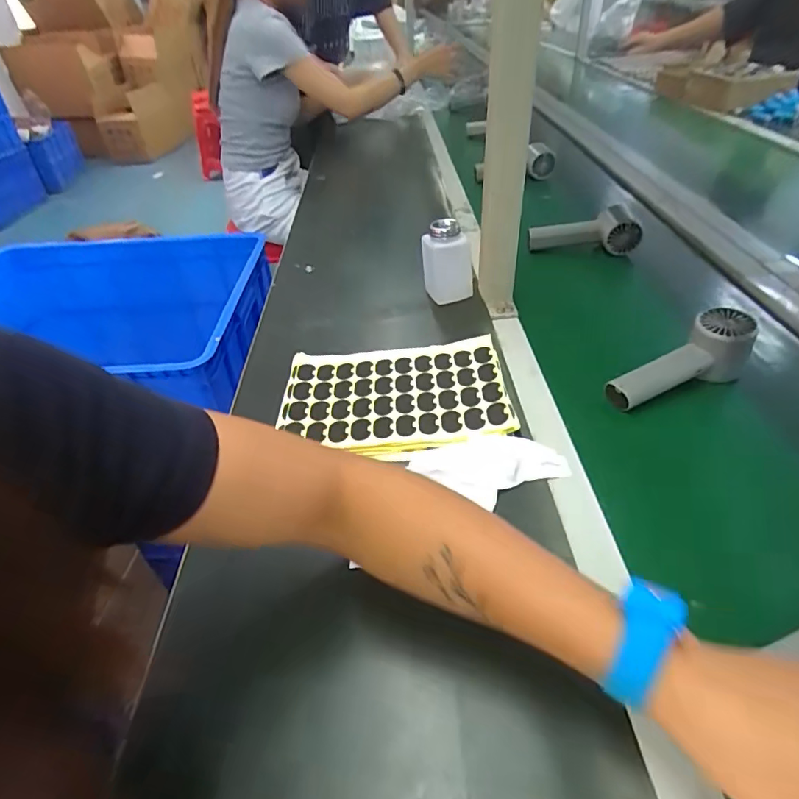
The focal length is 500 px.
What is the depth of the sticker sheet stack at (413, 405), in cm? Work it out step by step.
Edges: (275, 424), (511, 401)
Physical size ~ 24.3 cm
Size in the image = sqrt((511 - 275)**2 + (424 - 401)**2) = 237 px
Depth = focal length * physical size / size in the image = 500 * 24.3 / 237 = 51.3 cm
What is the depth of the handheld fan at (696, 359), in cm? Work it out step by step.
Edges: (620, 411), (749, 315)
Physical size ~ 15.9 cm
Size in the image = sqrt((749 - 620)**2 + (411 - 315)**2) = 161 px
Depth = focal length * physical size / size in the image = 500 * 15.9 / 161 = 49.4 cm
